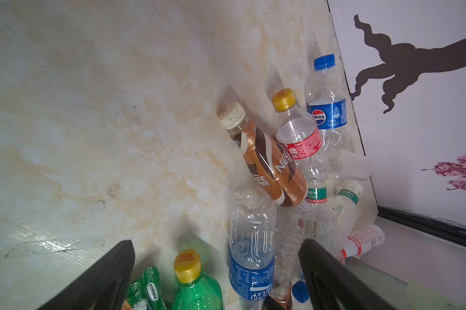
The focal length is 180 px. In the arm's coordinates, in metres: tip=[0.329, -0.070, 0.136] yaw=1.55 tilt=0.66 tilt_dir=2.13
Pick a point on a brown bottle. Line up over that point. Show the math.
Brown bottle: pixel (271, 166)
Where the gripper would land: (152, 186)
Error right in the image ≈ 0.135 m
Error up in the image ≈ 0.015 m
Image right, in the arm's axes = (cos(yaw), sin(yaw)) = (cos(1.55), sin(1.55)) = (0.021, 1.000)
Image up, in the arm's axes = (-sin(yaw), cos(yaw)) = (-1.000, 0.021)
Move = error right · image right + error up · image up = 0.135 · (0.021, 1.000) + 0.015 · (-1.000, 0.021) = (-0.012, 0.135) m
Goal = tip + move = (0.329, -0.070) + (-0.012, 0.135) = (0.317, 0.065) m
Length of the move = √((-0.012)² + 0.135²) = 0.136 m
Lined up before moving (within 0.02 m)? 0.136 ≥ 0.02, so no
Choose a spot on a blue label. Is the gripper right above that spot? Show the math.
Blue label: pixel (252, 282)
Where the gripper would land: (152, 186)
Error right in the image ≈ 0.106 m
Error up in the image ≈ -0.125 m
Image right, in the arm's axes = (cos(yaw), sin(yaw)) = (cos(1.55), sin(1.55)) = (0.021, 1.000)
Image up, in the arm's axes = (-sin(yaw), cos(yaw)) = (-1.000, 0.021)
Move = error right · image right + error up · image up = 0.106 · (0.021, 1.000) + (-0.125) · (-1.000, 0.021) = (0.127, 0.103) m
Goal = tip + move = (0.329, -0.070) + (0.127, 0.103) = (0.456, 0.033) m
Length of the move = √(0.127² + 0.103²) = 0.164 m
Lined up (within 0.02 m)? 0.164 ≥ 0.02, so no
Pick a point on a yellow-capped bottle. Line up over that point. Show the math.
Yellow-capped bottle: pixel (199, 300)
Where the gripper would land: (152, 186)
Error right in the image ≈ 0.034 m
Error up in the image ≈ -0.118 m
Image right, in the arm's axes = (cos(yaw), sin(yaw)) = (cos(1.55), sin(1.55)) = (0.021, 1.000)
Image up, in the arm's axes = (-sin(yaw), cos(yaw)) = (-1.000, 0.021)
Move = error right · image right + error up · image up = 0.034 · (0.021, 1.000) + (-0.118) · (-1.000, 0.021) = (0.119, 0.032) m
Goal = tip + move = (0.329, -0.070) + (0.119, 0.032) = (0.448, -0.038) m
Length of the move = √(0.119² + 0.032²) = 0.123 m
Lined up before moving (within 0.02 m)? 0.123 ≥ 0.02, so no
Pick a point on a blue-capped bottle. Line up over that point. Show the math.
Blue-capped bottle: pixel (326, 90)
Where the gripper would land: (152, 186)
Error right in the image ≈ 0.282 m
Error up in the image ≈ 0.119 m
Image right, in the arm's axes = (cos(yaw), sin(yaw)) = (cos(1.55), sin(1.55)) = (0.021, 1.000)
Image up, in the arm's axes = (-sin(yaw), cos(yaw)) = (-1.000, 0.021)
Move = error right · image right + error up · image up = 0.282 · (0.021, 1.000) + 0.119 · (-1.000, 0.021) = (-0.113, 0.284) m
Goal = tip + move = (0.329, -0.070) + (-0.113, 0.284) = (0.216, 0.214) m
Length of the move = √((-0.113)² + 0.284²) = 0.306 m
Lined up before moving (within 0.02 m)? 0.306 ≥ 0.02, so no
